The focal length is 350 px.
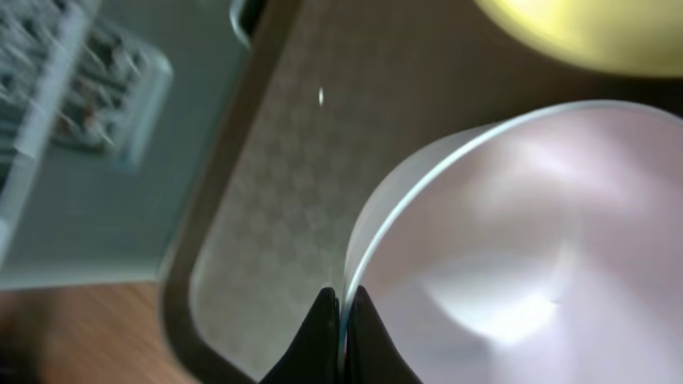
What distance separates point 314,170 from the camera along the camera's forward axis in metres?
0.202

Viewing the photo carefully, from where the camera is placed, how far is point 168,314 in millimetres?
219

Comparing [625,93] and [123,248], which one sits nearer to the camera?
[625,93]

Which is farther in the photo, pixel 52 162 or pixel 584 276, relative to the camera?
pixel 52 162

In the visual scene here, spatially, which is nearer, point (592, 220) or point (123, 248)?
point (592, 220)

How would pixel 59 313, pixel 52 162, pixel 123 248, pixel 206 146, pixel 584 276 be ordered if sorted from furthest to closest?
pixel 59 313, pixel 206 146, pixel 123 248, pixel 52 162, pixel 584 276

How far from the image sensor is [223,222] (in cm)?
21.9

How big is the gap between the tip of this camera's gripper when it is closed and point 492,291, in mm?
73

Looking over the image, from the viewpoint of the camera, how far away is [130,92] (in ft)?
0.551

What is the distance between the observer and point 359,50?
0.202 metres

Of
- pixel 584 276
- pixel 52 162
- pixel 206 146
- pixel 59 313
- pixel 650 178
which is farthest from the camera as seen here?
pixel 59 313

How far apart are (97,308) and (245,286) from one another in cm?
13.1

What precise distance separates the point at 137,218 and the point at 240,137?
76mm

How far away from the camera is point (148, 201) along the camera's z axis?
0.643 feet

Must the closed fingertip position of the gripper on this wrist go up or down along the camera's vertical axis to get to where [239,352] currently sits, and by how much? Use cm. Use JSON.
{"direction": "down", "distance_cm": 6.1}

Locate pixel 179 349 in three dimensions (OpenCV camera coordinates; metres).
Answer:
(-0.098, 0.098, 0.213)

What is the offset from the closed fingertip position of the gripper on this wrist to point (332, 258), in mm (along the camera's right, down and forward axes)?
(-3, 3, 96)

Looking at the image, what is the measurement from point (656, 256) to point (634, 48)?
0.291 ft

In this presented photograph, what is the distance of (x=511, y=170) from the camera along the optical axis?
12.2 cm

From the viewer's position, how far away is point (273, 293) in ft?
0.657

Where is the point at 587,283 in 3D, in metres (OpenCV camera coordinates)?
(0.093, 0.035, 0.128)

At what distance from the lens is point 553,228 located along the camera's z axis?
0.130m

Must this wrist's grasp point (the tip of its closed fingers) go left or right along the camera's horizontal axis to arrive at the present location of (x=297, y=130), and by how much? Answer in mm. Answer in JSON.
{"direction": "left", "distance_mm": 25}

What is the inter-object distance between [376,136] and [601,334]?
0.130 metres

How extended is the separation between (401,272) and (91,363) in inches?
9.85

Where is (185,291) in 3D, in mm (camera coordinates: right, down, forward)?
(-98, 65, 221)
